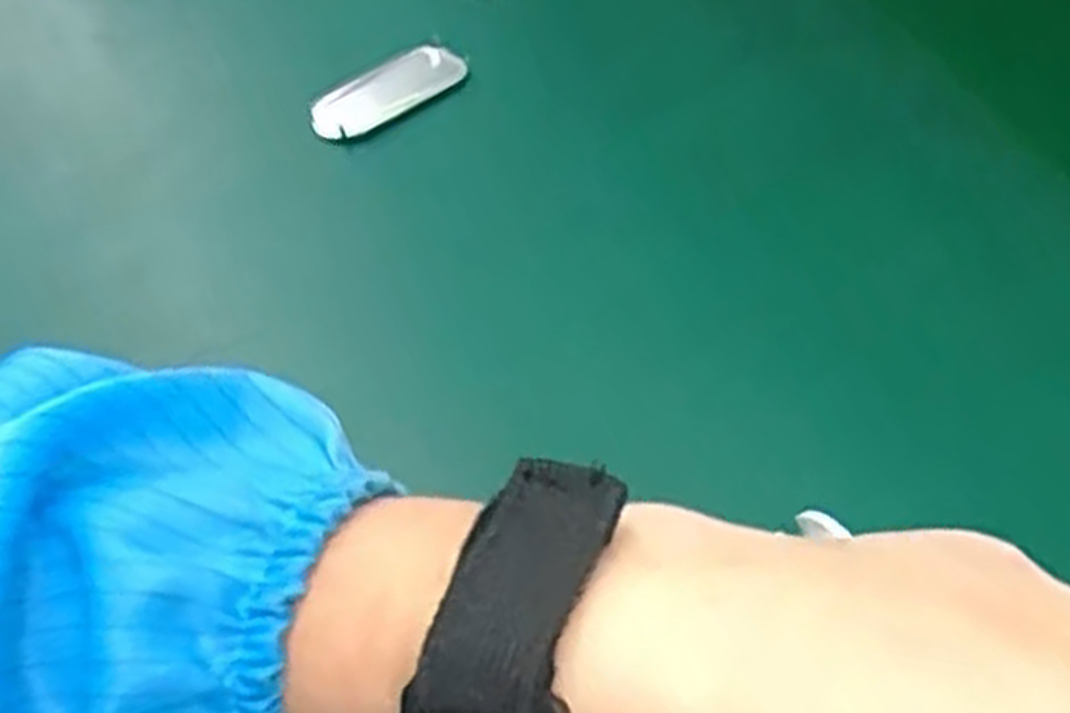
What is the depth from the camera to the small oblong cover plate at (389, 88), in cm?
42.0
